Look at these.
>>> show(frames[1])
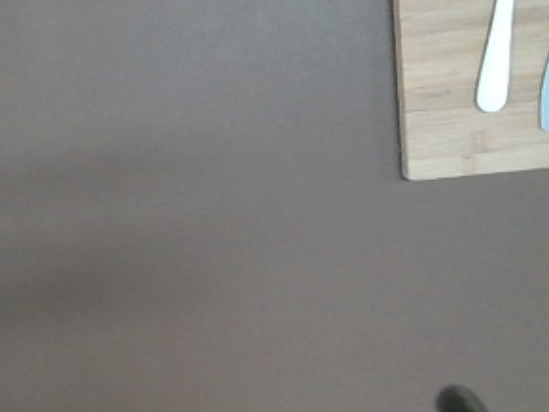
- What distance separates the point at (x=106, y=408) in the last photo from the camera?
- approx. 62.2cm
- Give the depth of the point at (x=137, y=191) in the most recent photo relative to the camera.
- approx. 59.1cm
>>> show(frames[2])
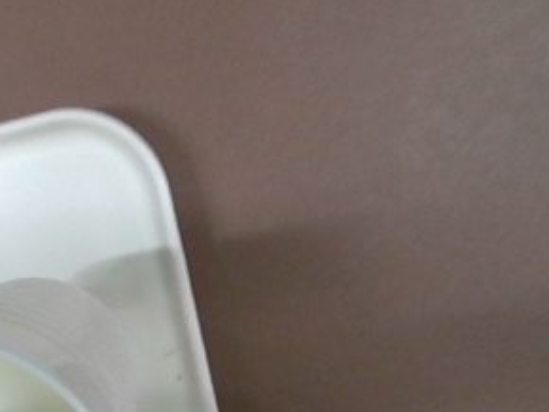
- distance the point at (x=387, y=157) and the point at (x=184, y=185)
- approx. 6.6cm
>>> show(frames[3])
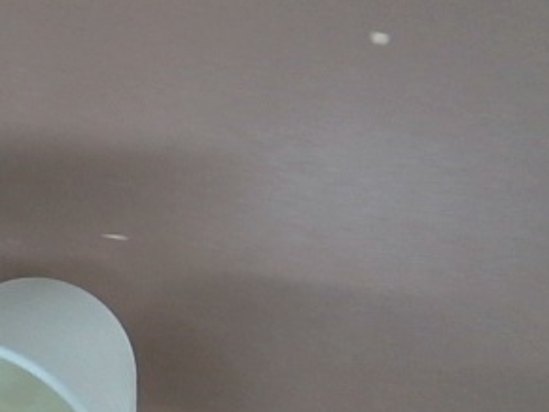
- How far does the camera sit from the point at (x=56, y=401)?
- approx. 24.1cm
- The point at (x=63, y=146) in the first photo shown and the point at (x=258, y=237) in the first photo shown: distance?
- approx. 17.6cm
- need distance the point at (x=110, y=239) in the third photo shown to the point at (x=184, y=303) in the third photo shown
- approx. 3.8cm
